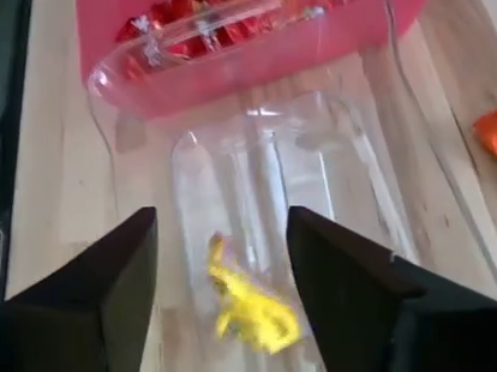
### Euclidean distance, fingertips → the yellow candy packet at (x=250, y=307)?
0.140 m.

